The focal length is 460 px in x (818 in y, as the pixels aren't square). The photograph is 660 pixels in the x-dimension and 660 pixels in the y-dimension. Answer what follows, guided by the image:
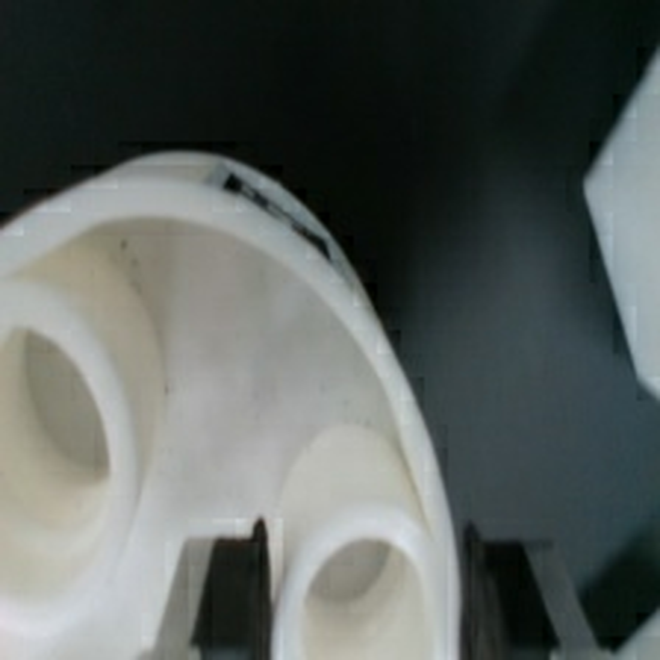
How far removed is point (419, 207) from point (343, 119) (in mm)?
22

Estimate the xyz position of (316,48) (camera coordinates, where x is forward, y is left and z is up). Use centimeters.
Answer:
(10.1, 0.4, 3.4)

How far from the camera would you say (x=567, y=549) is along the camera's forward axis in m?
0.131

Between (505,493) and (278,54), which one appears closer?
(278,54)

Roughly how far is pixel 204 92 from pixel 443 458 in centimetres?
7.7

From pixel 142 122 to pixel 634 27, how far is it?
111mm

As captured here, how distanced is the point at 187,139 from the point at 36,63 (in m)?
0.031

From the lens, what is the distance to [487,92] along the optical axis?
10.7 cm

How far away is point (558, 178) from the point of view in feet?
0.367

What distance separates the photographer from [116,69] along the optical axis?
9.8 centimetres

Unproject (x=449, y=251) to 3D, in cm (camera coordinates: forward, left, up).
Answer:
(11.2, -2.8, 1.0)

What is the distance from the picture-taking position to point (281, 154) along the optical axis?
10.5cm

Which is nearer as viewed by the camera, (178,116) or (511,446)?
(178,116)

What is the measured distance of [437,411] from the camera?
12.0cm

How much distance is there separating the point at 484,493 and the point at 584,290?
0.039 meters

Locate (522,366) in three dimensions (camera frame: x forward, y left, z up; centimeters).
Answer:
(12.0, -4.8, -0.6)

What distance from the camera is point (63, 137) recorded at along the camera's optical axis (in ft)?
0.327

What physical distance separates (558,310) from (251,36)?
83 millimetres

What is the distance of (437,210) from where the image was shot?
0.110 m

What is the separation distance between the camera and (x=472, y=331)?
117 mm

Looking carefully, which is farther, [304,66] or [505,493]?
[505,493]
